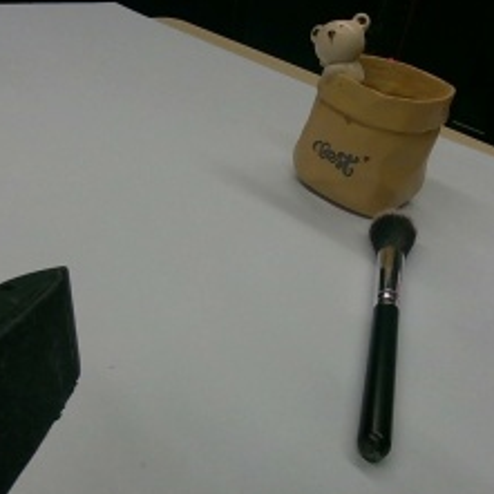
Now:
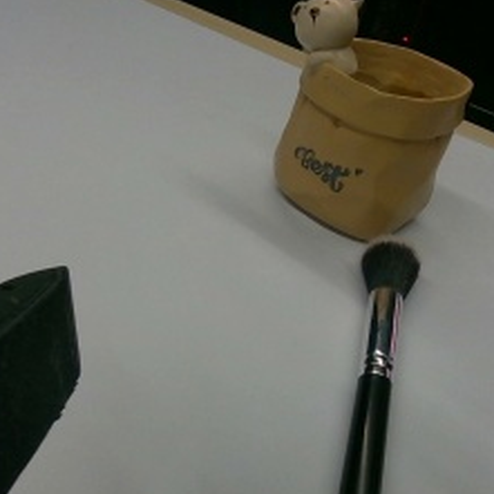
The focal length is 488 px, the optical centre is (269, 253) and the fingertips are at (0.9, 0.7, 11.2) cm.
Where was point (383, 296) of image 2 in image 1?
[389, 253]
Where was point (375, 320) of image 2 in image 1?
[384, 270]
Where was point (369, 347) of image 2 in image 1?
[380, 290]
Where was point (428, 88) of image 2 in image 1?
[419, 94]
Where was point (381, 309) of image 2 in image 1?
[387, 262]
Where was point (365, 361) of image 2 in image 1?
[376, 302]
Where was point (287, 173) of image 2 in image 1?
[306, 163]
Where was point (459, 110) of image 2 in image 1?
[444, 111]
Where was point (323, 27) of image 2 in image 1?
[338, 45]
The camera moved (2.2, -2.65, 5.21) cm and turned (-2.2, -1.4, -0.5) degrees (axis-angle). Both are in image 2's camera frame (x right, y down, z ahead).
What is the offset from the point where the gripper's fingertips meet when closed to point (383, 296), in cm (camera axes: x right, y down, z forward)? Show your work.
Same point in image 1: (389, 253)
Lens distortion: small
With the camera's turn undone = (389, 253) rotated by (2.2, 1.4, 0.5) degrees = (402, 235)
Disparity in y = 235 - 296 = -61 px
Pixels from centre = 235 - 253 = -18 px
Depth = (focal length · move down - pixels from centre · move ahead) / disparity = (488 · (-2.65) - (-18) · 5.21) / (-61) = (-1293.2 - (-93.78)) / (-61) = -1199.42 / (-61) = 19.7 cm
Right of the camera = (x - centre x) · depth / focal length = (383 - 269) · 19.7 / 488 = 4.6 cm
Down from the camera = (y - centre y) · depth / focal length = (296 - 253) · 19.7 / 488 = 1.7 cm
Offset = (right, down, depth) - fingertips = (4.6, 1.7, 19.7) - (0.9, 0.7, 11.2) = (3.7, 1.0, 8.5) cm
Between the fingers? no
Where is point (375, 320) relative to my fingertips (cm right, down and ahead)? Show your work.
Same point in image 1: (384, 270)
Lens distortion: small
With the camera's turn undone = (384, 270) rotated by (2.2, 1.4, 0.5) degrees = (397, 252)
Disparity in y = 252 - 320 = -68 px
Pixels from centre = 252 - 253 = -1 px
Depth = (focal length · move down - pixels from centre · move ahead) / disparity = (488 · (-2.65) - (-1) · 5.21) / (-68) = (-1293.2 - (-5.21)) / (-68) = -1287.99 / (-68) = 18.9 cm
Right of the camera = (x - centre x) · depth / focal length = (375 - 269) · 18.9 / 488 = 4.1 cm
Down from the camera = (y - centre y) · depth / focal length = (320 - 253) · 18.9 / 488 = 2.6 cm
Offset = (right, down, depth) - fingertips = (4.1, 2.6, 18.9) - (0.9, 0.7, 11.2) = (3.2, 1.9, 7.7) cm
Between the fingers? no
